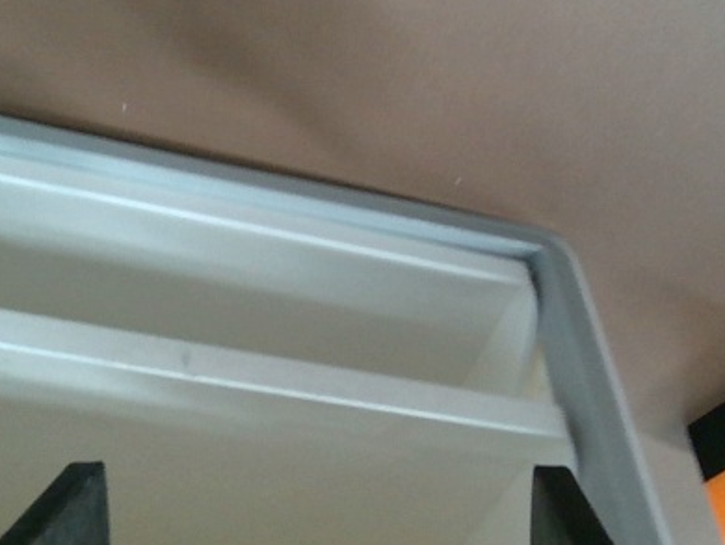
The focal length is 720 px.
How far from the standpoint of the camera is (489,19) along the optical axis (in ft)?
0.745

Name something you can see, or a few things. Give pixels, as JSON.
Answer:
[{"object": "drawers", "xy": [164, 337]}]

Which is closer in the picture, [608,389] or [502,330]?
[608,389]

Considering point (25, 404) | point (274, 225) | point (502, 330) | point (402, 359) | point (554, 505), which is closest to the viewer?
point (554, 505)

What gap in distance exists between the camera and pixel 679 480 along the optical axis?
0.406 meters

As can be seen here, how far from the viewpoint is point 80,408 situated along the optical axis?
0.218 m

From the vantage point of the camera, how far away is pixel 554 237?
0.284 meters

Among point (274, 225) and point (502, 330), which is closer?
point (274, 225)

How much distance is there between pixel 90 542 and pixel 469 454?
0.124 meters

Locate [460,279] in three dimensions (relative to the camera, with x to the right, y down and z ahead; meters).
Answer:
(0.037, 0.003, 0.273)

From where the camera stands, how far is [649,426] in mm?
374

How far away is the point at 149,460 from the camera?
9.40 inches

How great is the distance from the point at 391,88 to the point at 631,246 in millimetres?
121

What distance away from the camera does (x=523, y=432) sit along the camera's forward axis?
0.224 metres

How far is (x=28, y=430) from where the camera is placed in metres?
0.227

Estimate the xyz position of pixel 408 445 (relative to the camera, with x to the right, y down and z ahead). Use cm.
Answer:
(1.4, 5.4, 22.9)

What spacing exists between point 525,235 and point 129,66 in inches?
6.21

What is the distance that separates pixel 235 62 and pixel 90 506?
0.152m
